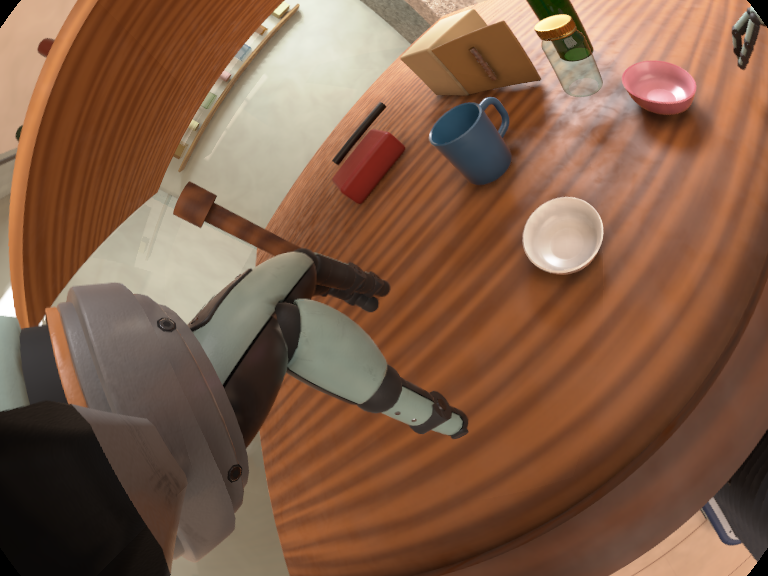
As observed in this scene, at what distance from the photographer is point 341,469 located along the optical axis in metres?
0.326

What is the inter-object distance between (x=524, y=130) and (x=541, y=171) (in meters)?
0.092

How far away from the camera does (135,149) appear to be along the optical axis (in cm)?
45.5

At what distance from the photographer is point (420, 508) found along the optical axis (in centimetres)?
22.6

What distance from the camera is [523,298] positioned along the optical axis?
24.7 centimetres

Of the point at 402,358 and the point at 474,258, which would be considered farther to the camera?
the point at 402,358

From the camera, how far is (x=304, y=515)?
1.100ft

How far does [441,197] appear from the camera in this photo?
393 mm

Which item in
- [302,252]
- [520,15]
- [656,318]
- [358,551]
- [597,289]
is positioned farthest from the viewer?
[520,15]

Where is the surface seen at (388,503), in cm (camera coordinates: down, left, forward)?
(24.7, -0.5, 25.4)

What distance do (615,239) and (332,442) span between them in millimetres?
428

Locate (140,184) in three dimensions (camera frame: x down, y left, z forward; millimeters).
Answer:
(-341, 802, 627)

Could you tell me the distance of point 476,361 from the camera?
10.22 inches

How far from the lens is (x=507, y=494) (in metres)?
0.178

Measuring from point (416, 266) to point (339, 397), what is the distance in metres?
0.305

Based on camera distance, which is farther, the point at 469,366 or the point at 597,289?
the point at 469,366

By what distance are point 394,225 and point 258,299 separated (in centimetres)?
39.9

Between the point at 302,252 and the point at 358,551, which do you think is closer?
the point at 302,252

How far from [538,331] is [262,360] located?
23.6 cm

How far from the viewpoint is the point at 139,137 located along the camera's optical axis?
17.29 inches

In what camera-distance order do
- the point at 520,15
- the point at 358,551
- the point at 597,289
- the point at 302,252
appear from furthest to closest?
the point at 520,15, the point at 358,551, the point at 597,289, the point at 302,252

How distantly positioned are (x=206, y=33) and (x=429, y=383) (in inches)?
34.86

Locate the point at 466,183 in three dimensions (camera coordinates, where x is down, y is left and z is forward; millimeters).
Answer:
(-148, -117, 365)
